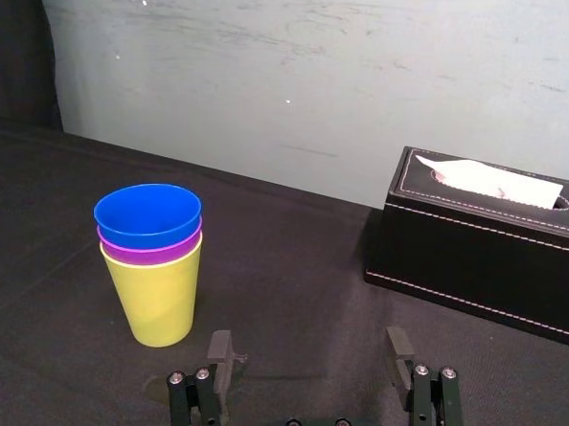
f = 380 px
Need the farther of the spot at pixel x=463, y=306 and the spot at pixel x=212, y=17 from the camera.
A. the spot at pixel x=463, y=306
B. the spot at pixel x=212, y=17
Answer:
B. the spot at pixel x=212, y=17
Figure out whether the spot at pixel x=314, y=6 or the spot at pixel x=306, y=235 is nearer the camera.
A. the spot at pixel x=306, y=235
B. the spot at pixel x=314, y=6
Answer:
A. the spot at pixel x=306, y=235
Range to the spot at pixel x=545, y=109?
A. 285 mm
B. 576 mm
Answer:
B. 576 mm
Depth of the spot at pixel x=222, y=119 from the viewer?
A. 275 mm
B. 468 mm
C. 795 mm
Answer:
C. 795 mm
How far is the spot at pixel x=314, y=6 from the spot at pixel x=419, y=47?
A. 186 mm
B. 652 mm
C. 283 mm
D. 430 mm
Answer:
A. 186 mm
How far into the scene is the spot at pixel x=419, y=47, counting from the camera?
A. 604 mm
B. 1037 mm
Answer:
A. 604 mm
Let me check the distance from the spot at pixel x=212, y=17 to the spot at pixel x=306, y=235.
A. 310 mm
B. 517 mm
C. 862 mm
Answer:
B. 517 mm
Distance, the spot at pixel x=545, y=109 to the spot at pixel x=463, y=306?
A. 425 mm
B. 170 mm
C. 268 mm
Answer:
A. 425 mm
